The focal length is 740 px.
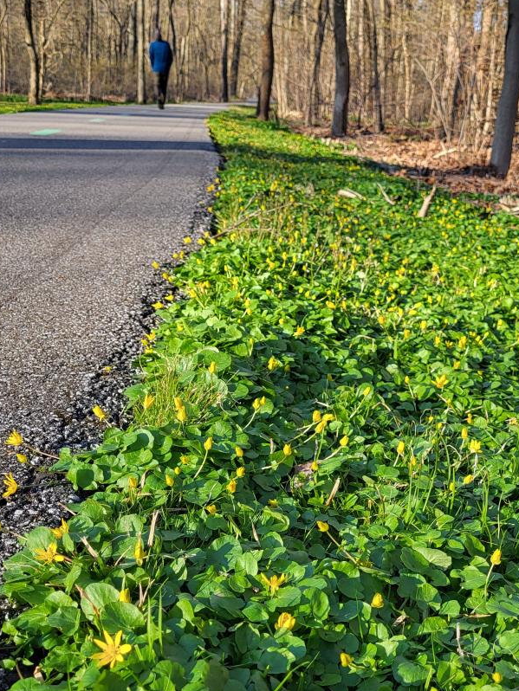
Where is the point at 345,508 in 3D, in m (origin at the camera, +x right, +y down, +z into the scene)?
(0.30, 0.57, 2.57)

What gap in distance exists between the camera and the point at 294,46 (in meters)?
37.9

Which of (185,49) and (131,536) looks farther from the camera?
(185,49)

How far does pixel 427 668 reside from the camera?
182 cm

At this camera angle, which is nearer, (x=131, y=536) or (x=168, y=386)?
(x=131, y=536)

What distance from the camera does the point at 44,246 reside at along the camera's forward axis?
4.90 metres

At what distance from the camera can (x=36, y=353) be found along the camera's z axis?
3171 millimetres

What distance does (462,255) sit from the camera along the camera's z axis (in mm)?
6909

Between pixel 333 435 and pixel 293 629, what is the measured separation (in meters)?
1.30

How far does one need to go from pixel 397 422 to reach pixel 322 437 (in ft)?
1.81

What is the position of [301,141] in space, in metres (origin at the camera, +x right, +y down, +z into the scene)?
(0.92, -4.52, 16.65)

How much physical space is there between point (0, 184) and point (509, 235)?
5.23 m

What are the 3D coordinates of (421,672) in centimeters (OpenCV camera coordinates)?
(40, 80, 180)

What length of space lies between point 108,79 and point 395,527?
180 ft

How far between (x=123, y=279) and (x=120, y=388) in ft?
5.04

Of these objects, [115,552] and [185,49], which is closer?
[115,552]

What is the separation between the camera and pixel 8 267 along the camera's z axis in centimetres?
437

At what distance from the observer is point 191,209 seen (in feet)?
21.9

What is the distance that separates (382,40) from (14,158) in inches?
964

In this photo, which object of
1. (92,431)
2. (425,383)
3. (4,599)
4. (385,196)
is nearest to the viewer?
(4,599)

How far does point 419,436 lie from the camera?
3226 millimetres

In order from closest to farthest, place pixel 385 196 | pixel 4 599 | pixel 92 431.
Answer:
pixel 4 599, pixel 92 431, pixel 385 196

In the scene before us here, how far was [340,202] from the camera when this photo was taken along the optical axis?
828 centimetres
